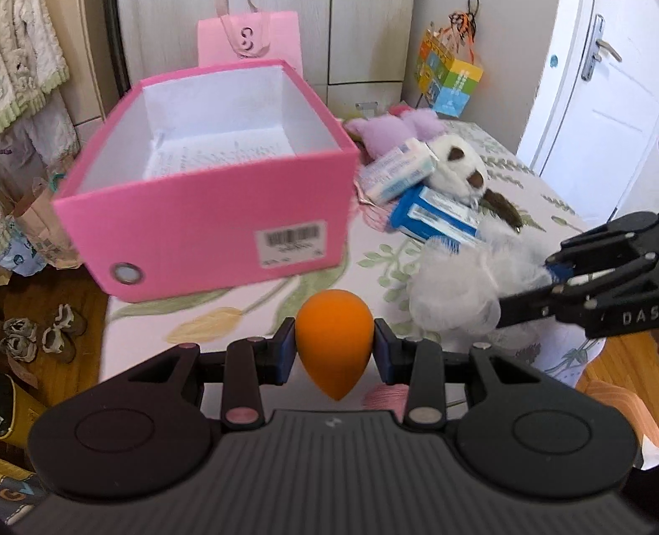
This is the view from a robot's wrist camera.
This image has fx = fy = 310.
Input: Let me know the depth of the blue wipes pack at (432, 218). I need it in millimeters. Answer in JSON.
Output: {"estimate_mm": 272}
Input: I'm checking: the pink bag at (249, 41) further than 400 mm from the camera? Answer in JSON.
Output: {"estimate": true}
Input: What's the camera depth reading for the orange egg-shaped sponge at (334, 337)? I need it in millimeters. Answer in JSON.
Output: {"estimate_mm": 129}
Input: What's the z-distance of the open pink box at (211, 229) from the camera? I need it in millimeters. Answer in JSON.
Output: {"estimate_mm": 190}
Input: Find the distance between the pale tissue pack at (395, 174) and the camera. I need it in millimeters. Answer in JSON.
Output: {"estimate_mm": 295}
